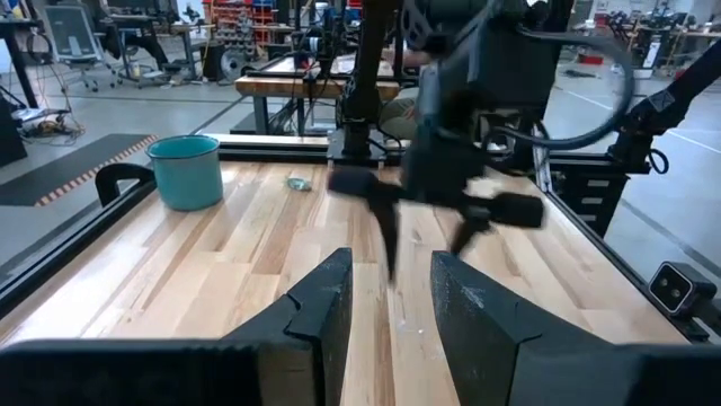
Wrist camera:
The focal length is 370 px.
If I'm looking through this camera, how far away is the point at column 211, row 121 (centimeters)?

411.3 centimeters

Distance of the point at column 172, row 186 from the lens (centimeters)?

56.9 centimeters

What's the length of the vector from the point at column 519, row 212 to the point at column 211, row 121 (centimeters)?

435.0 centimeters

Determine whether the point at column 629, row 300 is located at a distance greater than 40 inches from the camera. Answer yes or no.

no

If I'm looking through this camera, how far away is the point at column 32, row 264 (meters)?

0.445 meters

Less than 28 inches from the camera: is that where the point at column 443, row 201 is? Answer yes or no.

yes

